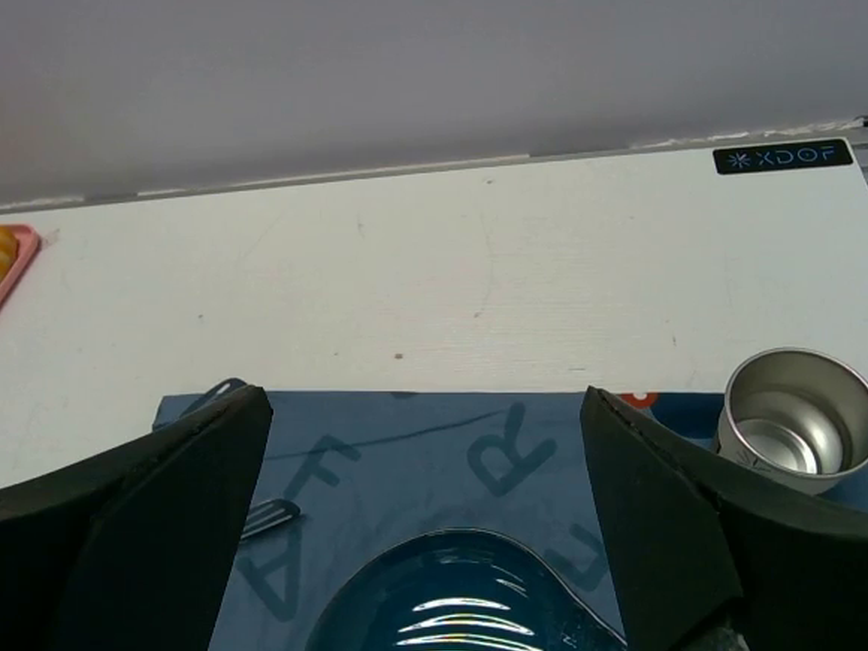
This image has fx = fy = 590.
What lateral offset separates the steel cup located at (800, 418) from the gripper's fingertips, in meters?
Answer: 0.228 right
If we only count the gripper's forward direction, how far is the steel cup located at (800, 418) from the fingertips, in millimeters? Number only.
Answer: 112
